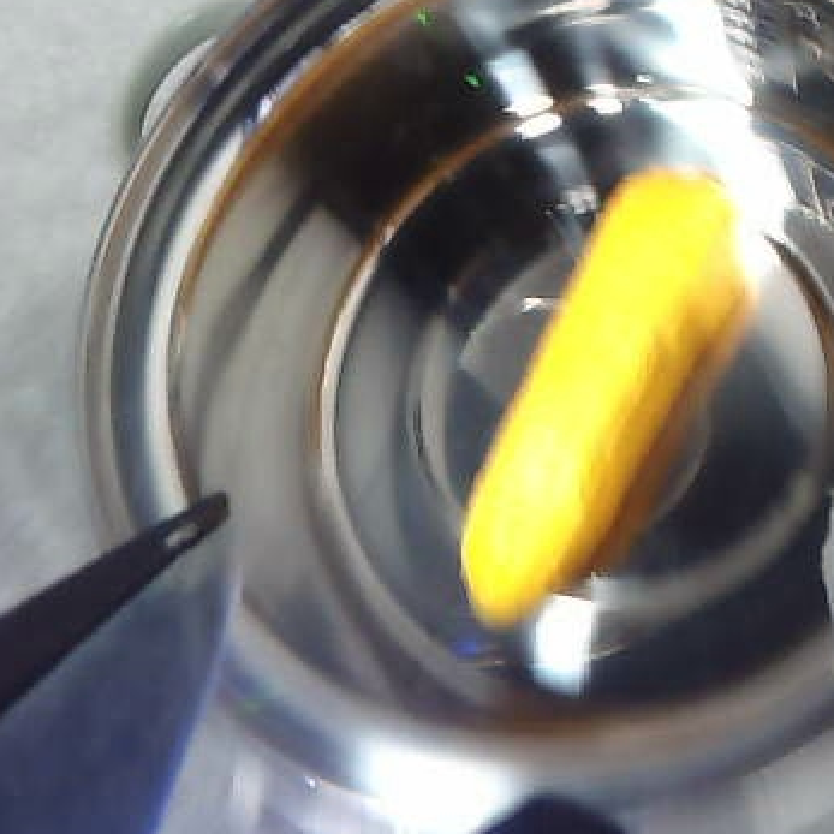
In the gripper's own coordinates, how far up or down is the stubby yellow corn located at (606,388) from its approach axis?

It's 0.047 m down.

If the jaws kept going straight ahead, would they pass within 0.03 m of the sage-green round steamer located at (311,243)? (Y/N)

N

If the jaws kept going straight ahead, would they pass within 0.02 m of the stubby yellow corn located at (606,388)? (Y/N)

N

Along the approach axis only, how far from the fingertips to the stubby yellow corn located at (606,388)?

0.138 m ahead.

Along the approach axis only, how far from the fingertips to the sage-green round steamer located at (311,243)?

About 0.199 m along the axis.

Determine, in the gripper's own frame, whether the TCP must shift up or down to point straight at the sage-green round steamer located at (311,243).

The gripper should go down.

